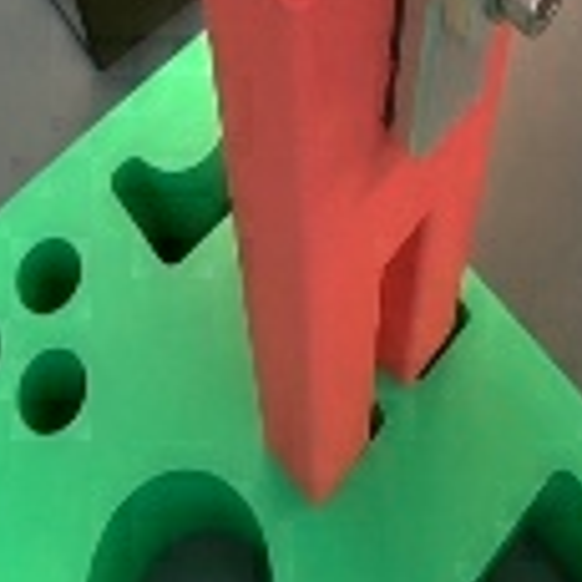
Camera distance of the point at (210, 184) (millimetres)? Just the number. 293
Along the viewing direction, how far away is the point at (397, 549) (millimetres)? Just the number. 231
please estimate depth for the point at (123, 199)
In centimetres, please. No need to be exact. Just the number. 29
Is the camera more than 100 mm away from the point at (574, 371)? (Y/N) Y.
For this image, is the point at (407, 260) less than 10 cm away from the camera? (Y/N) N.
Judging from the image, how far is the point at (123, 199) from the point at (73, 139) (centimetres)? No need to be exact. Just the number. 7
